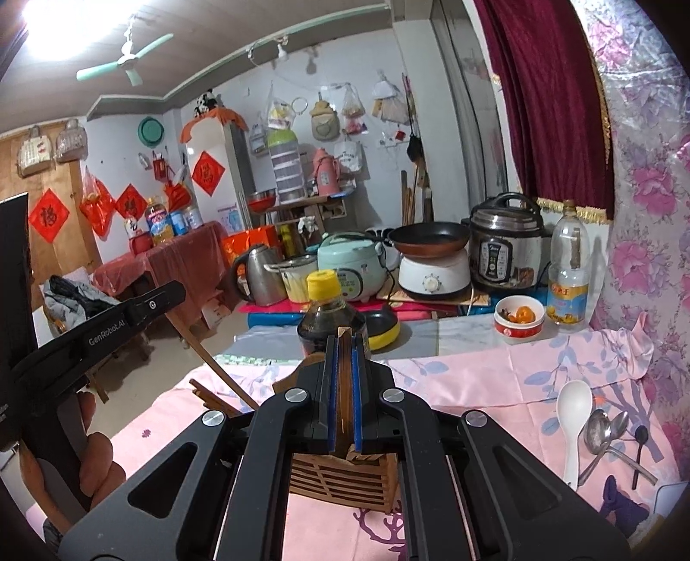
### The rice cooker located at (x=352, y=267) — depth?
78.6 centimetres

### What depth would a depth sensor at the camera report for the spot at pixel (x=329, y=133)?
203.0 centimetres

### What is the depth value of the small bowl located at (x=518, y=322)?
48.4 centimetres

